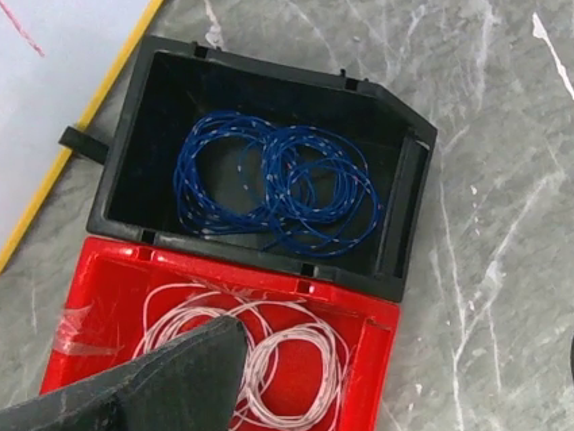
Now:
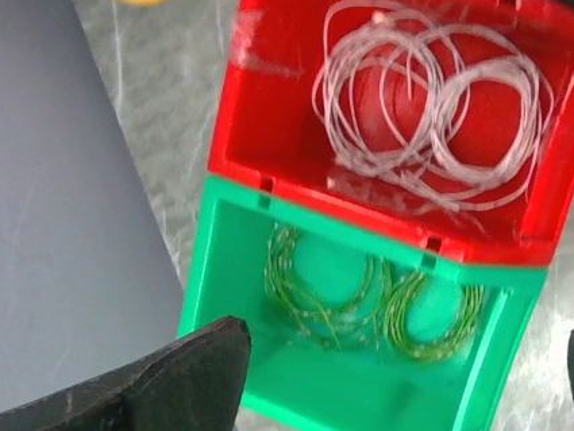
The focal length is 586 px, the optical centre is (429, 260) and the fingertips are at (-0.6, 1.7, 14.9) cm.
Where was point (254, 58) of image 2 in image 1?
[79, 345]
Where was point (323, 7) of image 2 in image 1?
[143, 292]
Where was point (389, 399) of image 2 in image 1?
out of view
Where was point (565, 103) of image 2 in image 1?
[357, 355]
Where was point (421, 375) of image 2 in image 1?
out of view
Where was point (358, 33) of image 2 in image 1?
[174, 310]
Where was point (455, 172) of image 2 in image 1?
[270, 421]
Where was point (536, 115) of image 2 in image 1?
[336, 366]
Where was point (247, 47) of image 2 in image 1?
[73, 337]
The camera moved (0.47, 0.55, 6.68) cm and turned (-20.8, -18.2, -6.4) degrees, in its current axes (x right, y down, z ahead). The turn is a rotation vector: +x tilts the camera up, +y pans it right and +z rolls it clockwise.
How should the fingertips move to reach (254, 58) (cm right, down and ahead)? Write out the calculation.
In image 1: (79, 345)
Lens distortion: small
With the camera's turn undone = (79, 345) rotated by (20.8, 18.2, 6.4) degrees = (299, 105)
Shift in y = 105 - 58 = 47 px
Pixels from centre = 105 - 260 = -155 px
Depth = (focal length × move down - pixels from centre × move ahead) / shift = (586 × 0.55 - (-155) × 6.68) / 47 = (322.3 - (-1035.4)) / 47 = 1357.7 / 47 = 28.9 cm
Right of the camera = (x - centre x) × depth / focal length = (254 - 429) × 28.9 / 586 = -8.6 cm
Down from the camera = (y - centre y) × depth / focal length = (58 - 260) × 28.9 / 586 = -10.0 cm
From the fingertips = (right, down, depth) - fingertips = (-8.6, -10.0, 28.9) - (-0.6, 1.7, 14.9) = (-8.0, -11.7, 14.0) cm
Is that point where the fingertips would close? no
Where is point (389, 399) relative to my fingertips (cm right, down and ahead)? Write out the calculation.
In image 1: out of view, so can't triangulate
Estimated depth ≈ 35.6 cm
Right of the camera = (x - centre x) × depth / focal length = (389 - 429) × 35.6 / 586 = -2.4 cm
Down from the camera = (y - centre y) × depth / focal length = (399 - 260) × 35.6 / 586 = 8.4 cm
From the fingertips = (right, down, depth) - fingertips = (-2.4, 8.4, 35.6) - (-0.6, 1.7, 14.9) = (-1.8, 6.7, 20.7) cm
Is that point where the fingertips would close? no
